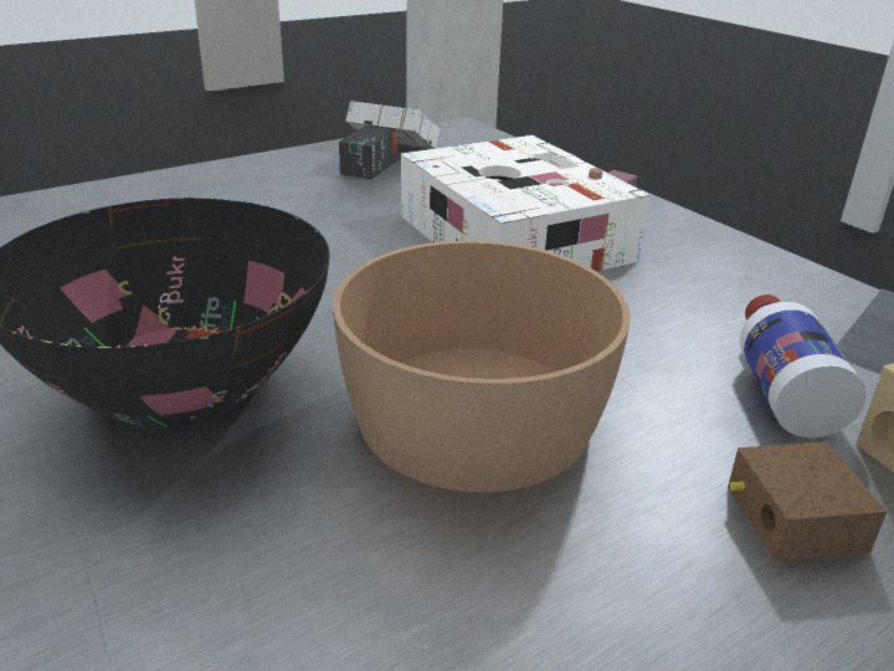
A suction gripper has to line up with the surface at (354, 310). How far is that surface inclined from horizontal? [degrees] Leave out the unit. 85
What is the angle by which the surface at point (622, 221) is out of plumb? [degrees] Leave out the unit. 0
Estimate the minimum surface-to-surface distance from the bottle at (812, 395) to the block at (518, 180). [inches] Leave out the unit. 6.2
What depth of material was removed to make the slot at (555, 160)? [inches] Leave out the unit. 0.4
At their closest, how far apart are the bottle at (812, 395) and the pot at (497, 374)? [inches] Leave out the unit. 4.4
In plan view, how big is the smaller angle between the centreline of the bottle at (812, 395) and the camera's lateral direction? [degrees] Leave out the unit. 88
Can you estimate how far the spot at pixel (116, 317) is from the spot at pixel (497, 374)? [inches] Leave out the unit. 11.9
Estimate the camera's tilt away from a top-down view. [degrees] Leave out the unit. 59
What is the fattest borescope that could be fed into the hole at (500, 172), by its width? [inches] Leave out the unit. 1.7
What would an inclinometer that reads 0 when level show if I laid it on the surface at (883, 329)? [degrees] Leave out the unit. 12
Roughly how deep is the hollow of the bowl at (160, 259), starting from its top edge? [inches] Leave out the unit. 3.6
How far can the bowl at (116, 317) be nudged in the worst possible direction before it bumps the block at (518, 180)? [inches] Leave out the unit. 6.8
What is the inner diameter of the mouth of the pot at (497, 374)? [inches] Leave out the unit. 7.2
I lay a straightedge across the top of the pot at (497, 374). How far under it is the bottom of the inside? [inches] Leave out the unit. 3.4
